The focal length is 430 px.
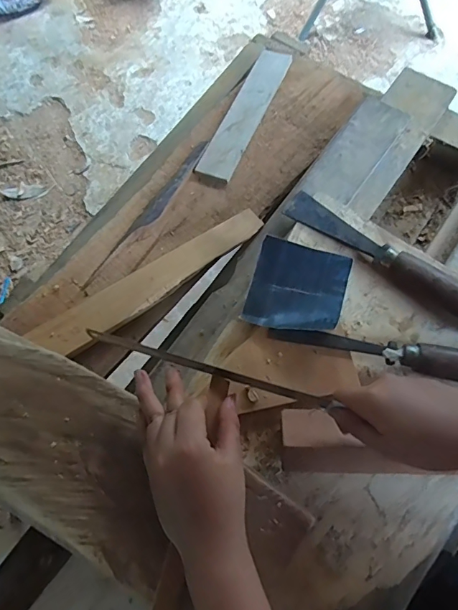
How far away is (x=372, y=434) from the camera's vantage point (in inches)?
12.62

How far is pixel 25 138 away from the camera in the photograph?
147.0 cm

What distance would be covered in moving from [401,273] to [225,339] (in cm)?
19.7

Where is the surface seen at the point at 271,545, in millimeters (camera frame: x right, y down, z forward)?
(34, 191, 342)

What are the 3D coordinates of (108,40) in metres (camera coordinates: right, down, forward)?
(-0.451, -0.991, 1.612)

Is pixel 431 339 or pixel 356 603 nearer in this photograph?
pixel 356 603

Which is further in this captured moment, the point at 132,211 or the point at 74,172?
the point at 74,172

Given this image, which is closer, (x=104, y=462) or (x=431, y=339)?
(x=104, y=462)

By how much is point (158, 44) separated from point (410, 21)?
934 millimetres

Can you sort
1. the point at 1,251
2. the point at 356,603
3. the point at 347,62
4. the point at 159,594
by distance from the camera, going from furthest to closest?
the point at 347,62 → the point at 1,251 → the point at 356,603 → the point at 159,594

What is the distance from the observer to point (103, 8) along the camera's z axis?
1.695 meters

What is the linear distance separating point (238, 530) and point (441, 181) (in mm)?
532

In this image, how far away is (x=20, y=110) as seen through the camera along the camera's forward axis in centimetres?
150.0

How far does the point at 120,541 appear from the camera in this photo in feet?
1.129

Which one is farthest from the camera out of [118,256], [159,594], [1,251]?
[1,251]

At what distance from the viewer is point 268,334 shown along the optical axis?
44.4 centimetres

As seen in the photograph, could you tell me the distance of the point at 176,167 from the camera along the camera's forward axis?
1.966ft

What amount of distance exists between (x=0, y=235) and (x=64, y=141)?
15.29 inches

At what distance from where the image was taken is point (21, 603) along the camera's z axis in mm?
398

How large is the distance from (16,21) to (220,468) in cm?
198.6

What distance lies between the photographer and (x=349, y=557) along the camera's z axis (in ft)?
1.256

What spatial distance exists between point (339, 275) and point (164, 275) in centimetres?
19.7

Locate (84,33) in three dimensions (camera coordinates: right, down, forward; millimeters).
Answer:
(-549, -1031, 1633)
